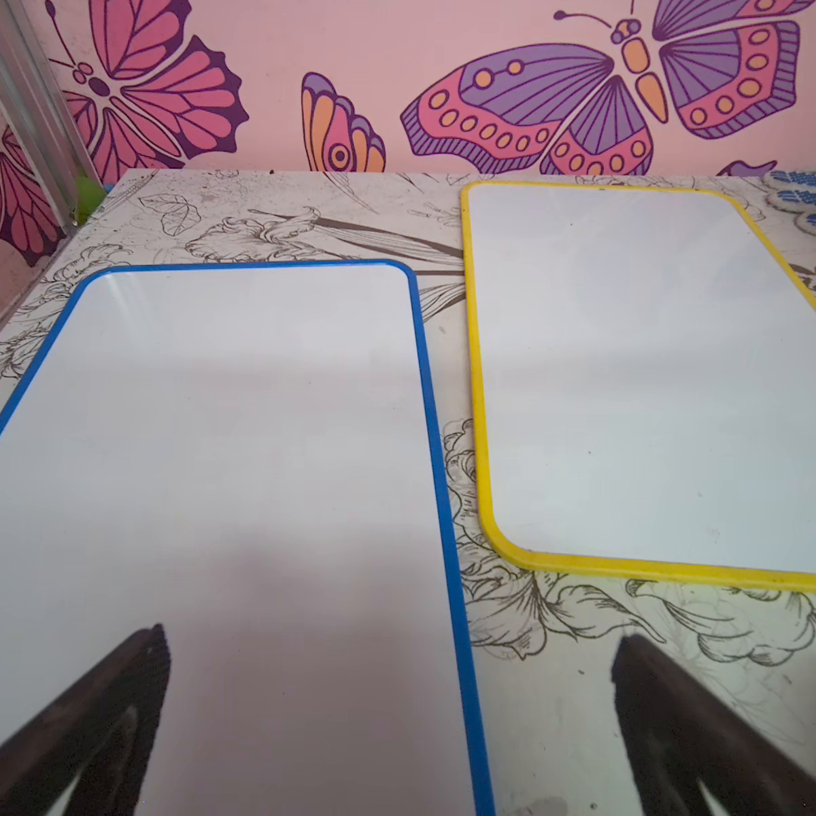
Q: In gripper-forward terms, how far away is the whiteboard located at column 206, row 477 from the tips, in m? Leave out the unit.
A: 0.106
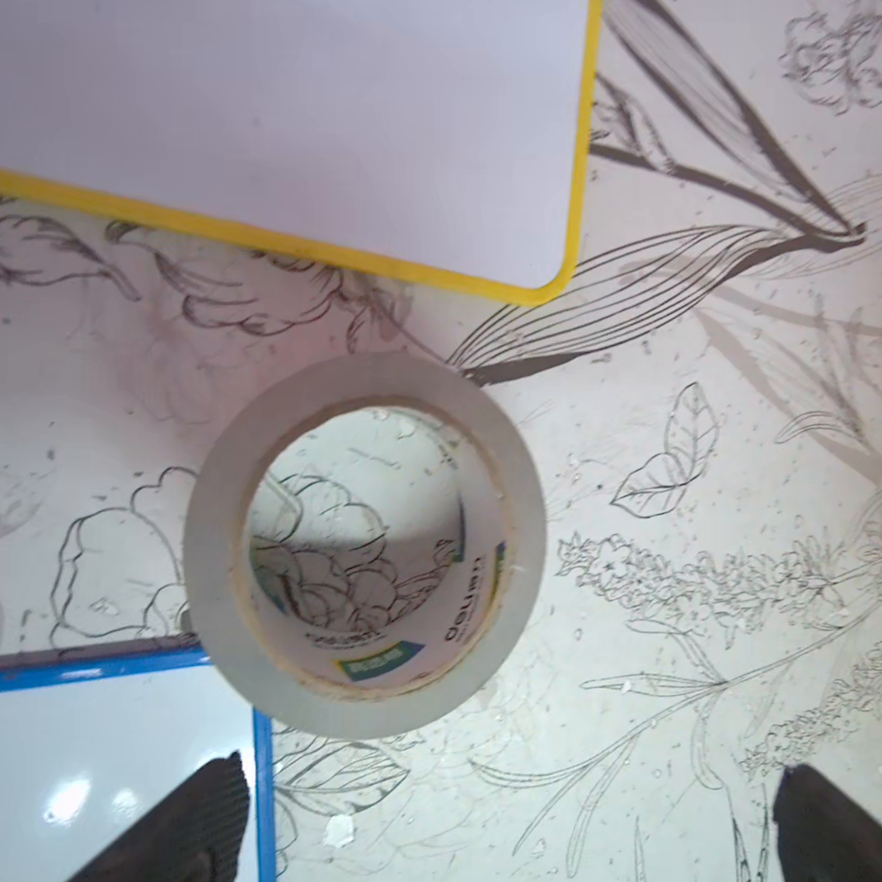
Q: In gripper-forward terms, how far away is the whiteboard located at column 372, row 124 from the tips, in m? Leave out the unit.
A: 0.161
